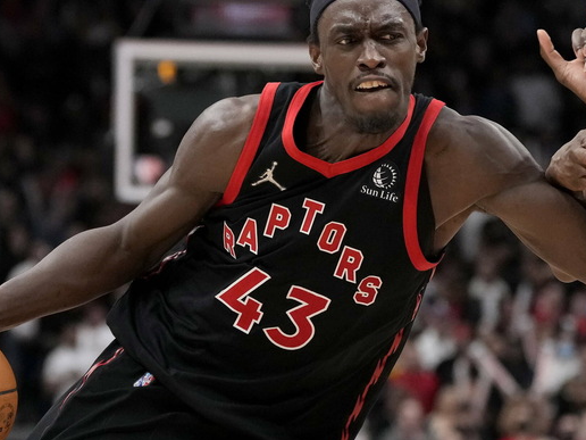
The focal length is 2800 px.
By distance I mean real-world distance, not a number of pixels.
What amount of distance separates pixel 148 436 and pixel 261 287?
0.56 metres

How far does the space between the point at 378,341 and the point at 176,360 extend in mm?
619

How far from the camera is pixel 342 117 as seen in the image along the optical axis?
28.0ft

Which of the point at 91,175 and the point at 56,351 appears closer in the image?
the point at 56,351

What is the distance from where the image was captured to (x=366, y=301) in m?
8.35

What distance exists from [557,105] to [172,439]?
23202mm

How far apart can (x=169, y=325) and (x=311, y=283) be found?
567 millimetres

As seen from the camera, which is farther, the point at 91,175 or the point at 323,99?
the point at 91,175

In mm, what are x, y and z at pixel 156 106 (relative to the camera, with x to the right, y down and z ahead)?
(-931, -773, 19114)

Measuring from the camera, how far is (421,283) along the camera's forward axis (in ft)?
28.2

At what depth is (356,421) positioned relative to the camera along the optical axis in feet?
28.9

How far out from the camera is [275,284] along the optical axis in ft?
27.4

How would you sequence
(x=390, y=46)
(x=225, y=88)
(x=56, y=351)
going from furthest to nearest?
(x=56, y=351) → (x=225, y=88) → (x=390, y=46)

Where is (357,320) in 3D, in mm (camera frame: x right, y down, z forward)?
(192, 299, 8364)

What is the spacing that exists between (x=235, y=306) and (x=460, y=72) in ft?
80.4

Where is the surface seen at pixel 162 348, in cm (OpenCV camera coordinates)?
(-40, 39, 859)

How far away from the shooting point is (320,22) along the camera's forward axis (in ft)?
28.1

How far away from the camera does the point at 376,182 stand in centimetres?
837

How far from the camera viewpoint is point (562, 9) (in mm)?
34333

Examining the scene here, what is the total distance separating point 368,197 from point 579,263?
0.67 m

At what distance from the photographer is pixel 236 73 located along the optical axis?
754 inches

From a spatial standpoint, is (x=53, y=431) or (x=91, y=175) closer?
(x=53, y=431)

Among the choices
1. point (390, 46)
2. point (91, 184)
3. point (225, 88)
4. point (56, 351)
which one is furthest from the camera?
point (91, 184)
